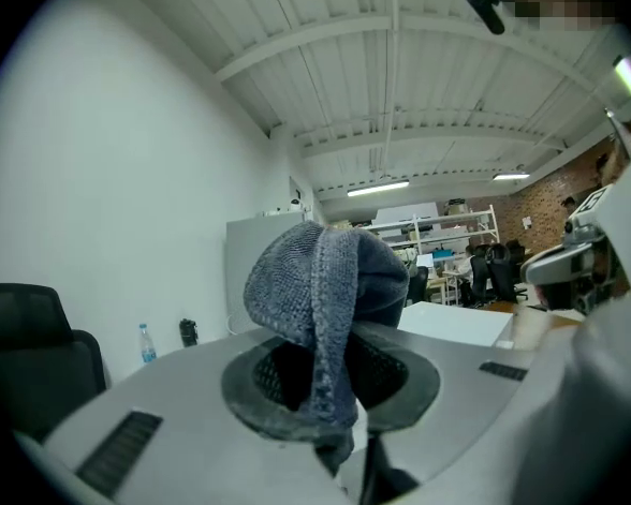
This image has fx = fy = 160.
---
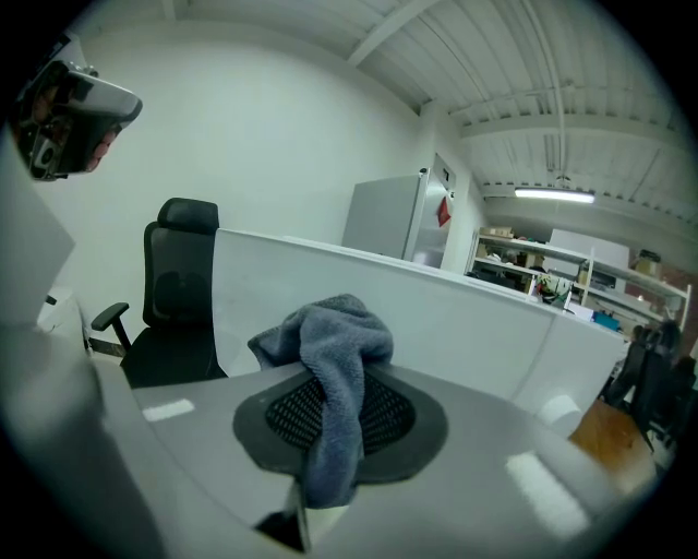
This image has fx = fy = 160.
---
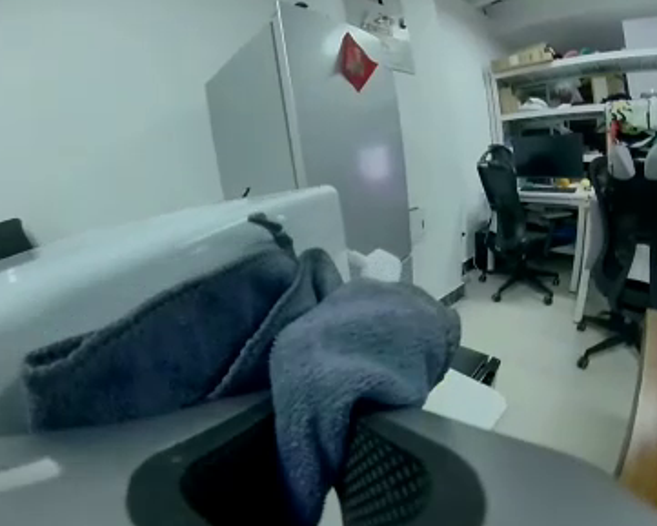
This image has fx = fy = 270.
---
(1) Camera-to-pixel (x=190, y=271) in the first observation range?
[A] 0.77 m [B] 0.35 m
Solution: [A] 0.77 m
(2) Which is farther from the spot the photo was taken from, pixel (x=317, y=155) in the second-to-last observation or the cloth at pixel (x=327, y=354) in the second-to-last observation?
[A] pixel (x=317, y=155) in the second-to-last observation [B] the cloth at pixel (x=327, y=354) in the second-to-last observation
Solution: [A] pixel (x=317, y=155) in the second-to-last observation
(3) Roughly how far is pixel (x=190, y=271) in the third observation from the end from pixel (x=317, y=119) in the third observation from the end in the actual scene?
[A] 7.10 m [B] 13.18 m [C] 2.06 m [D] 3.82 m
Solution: [C] 2.06 m
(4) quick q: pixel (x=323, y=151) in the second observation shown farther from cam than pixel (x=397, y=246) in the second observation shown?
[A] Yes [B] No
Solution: [A] Yes
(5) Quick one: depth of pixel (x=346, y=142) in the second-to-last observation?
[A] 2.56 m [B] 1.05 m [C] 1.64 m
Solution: [B] 1.05 m
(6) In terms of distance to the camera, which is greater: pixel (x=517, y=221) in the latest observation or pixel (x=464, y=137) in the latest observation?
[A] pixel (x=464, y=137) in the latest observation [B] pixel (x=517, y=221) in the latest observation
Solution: [A] pixel (x=464, y=137) in the latest observation
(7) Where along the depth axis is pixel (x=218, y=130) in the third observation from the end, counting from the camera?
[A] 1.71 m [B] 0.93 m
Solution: [B] 0.93 m
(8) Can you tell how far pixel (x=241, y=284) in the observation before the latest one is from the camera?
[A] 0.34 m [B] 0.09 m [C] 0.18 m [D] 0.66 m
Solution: [C] 0.18 m
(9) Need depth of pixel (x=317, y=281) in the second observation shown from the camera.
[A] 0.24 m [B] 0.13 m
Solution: [B] 0.13 m
